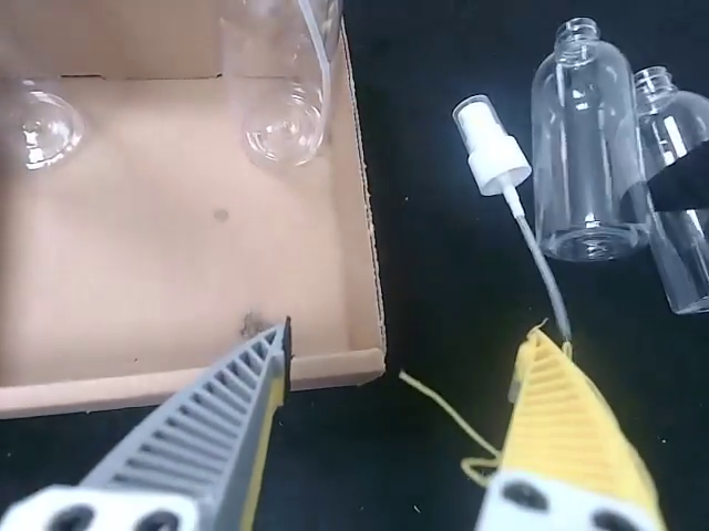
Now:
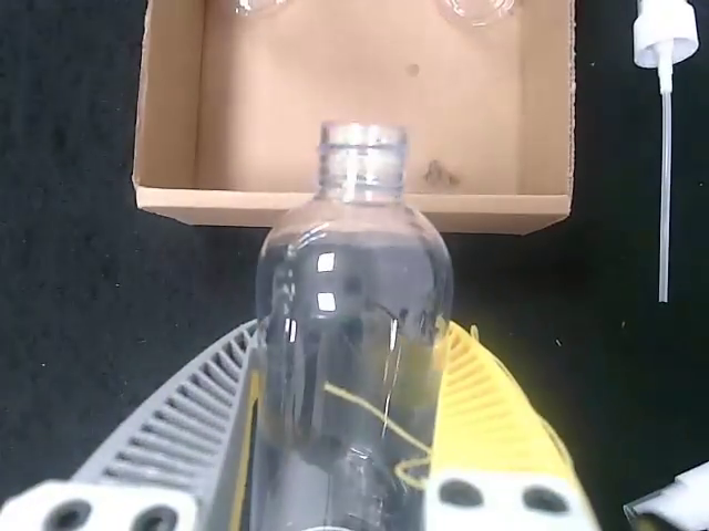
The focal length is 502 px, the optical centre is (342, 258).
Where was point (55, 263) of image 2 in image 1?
out of view
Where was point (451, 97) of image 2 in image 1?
[265, 243]
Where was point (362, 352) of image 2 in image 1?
out of view
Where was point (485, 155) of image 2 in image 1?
[307, 302]
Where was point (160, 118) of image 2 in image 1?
out of view
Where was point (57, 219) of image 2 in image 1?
out of view
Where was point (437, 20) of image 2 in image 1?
[245, 165]
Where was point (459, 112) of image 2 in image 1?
[275, 258]
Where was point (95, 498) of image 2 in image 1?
on the gripper
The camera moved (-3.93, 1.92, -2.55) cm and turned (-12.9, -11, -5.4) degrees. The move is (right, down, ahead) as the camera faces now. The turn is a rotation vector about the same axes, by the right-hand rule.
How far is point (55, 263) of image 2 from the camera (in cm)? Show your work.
Same point in image 1: out of view, so can't triangulate
Estimated depth ≈ 24.5 cm
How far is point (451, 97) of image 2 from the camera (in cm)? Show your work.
Same point in image 1: (265, 243)
Lens distortion: small
Corrected for the turn = (265, 243) rotated by (12.9, 11, 5.4) degrees = (369, 125)
Disparity in x = 369 - 451 = -82 px
Pixels from centre = 369 - 342 = 27 px
Depth = (focal length * move right - pixels from centre * move ahead) / disparity = (502 * (-3.93) - 27 * (-2.55)) / (-82) = (-1972.86 - (-68.85)) / (-82) = -1904.01 / (-82) = 23.2 cm
